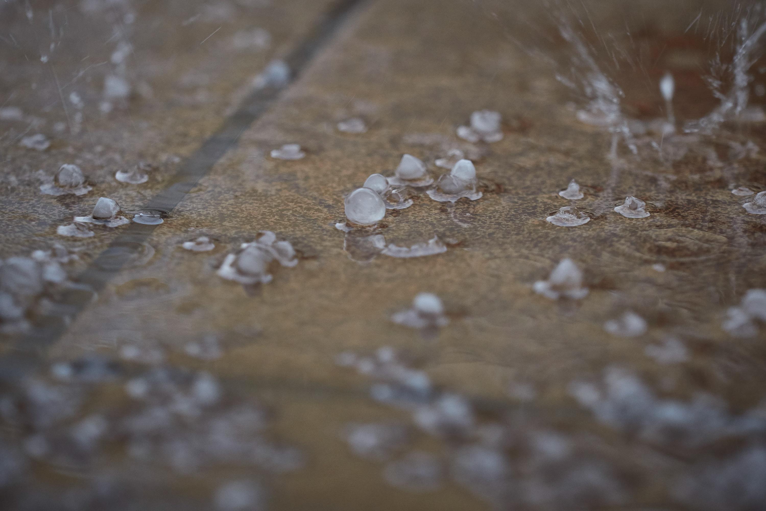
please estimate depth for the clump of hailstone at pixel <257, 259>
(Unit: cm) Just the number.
21.9
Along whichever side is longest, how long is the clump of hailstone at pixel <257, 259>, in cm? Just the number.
2.0
